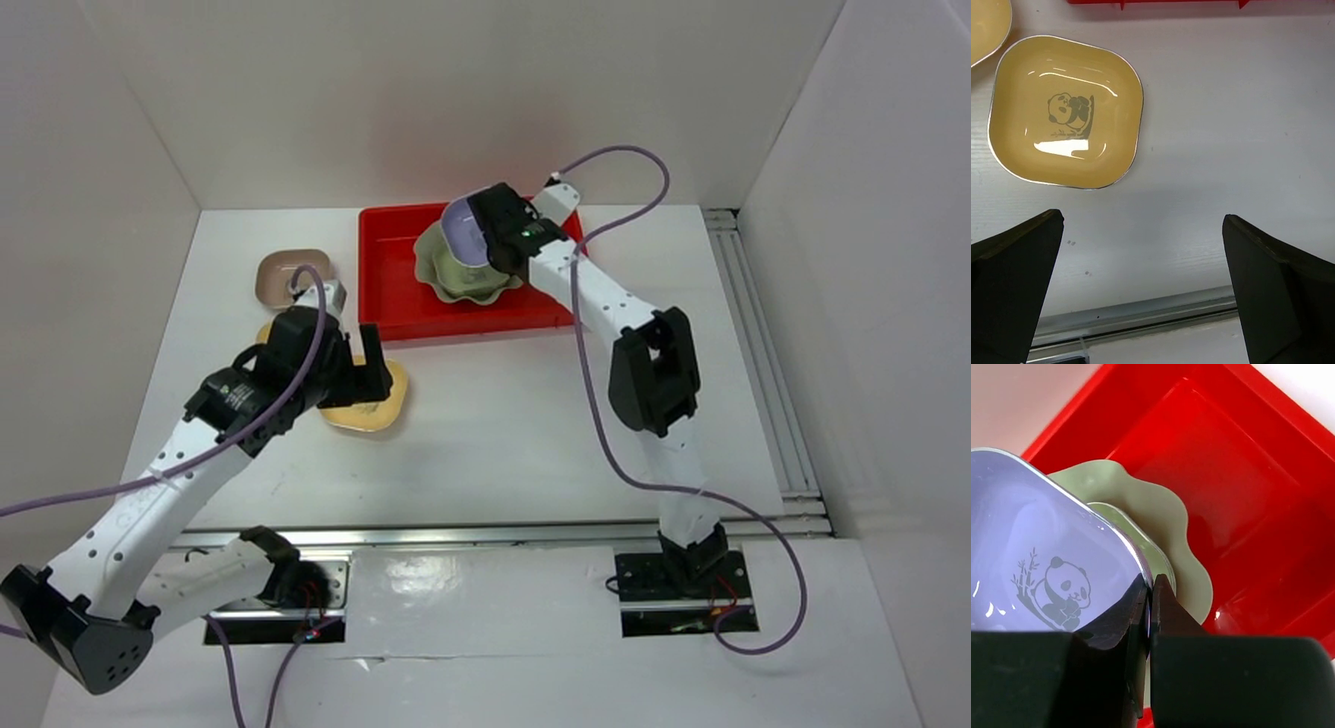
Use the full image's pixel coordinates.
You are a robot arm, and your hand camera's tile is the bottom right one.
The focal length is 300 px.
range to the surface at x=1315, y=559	10 in
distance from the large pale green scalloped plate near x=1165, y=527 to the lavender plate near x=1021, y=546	4 in
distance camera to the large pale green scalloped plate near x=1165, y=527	10 in
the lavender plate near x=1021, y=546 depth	7 in
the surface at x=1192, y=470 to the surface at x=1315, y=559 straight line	6 in
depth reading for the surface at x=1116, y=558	6 in
